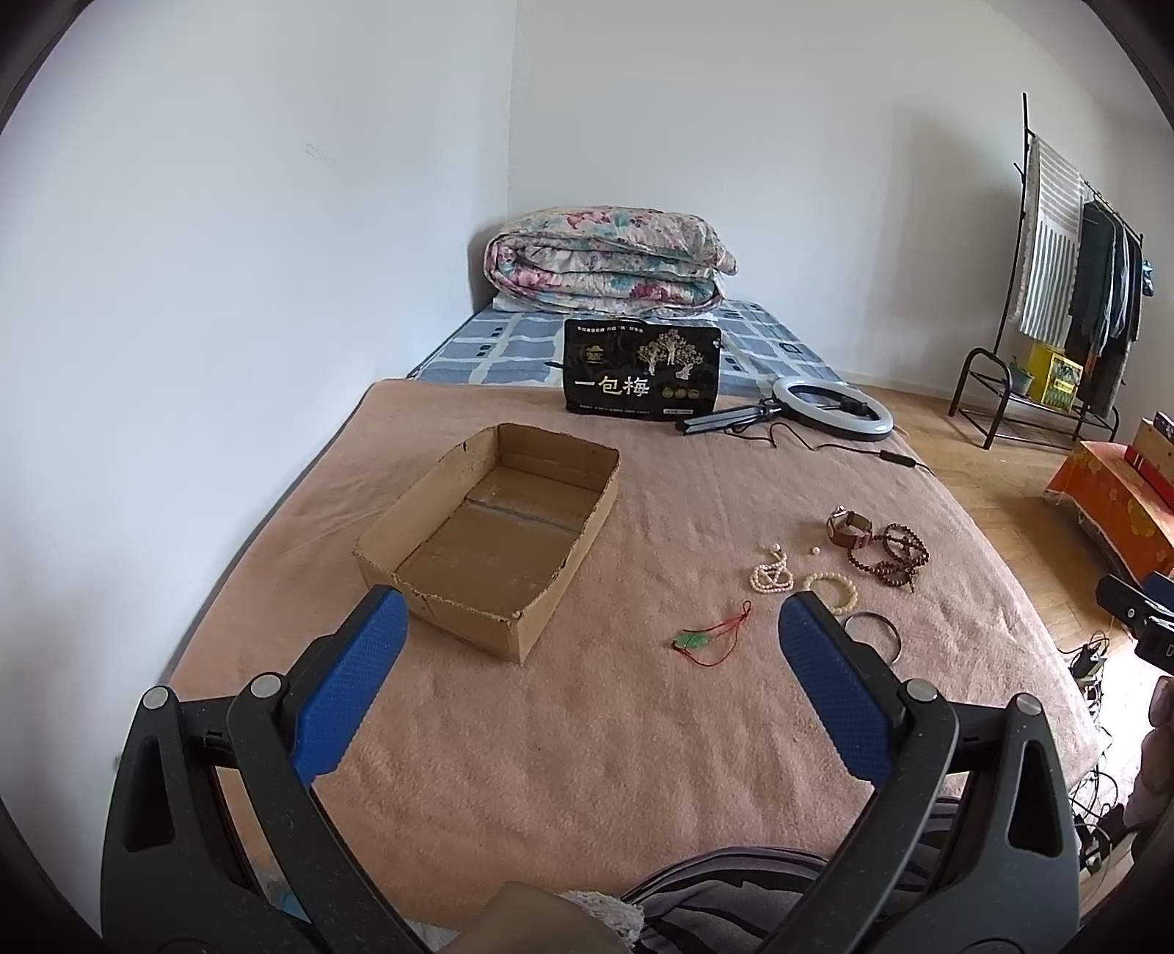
Operator: Looking at the picture, what's the actual width of the black snack bag? (in centimetres)
Robot: 14.6
Operator: Measure the black snack bag for me, longest side. (in centimetres)
Robot: 23.5
Operator: From the camera, how far is the cardboard box at pixel (483, 548)? (in centimetres)
Robot: 44.1
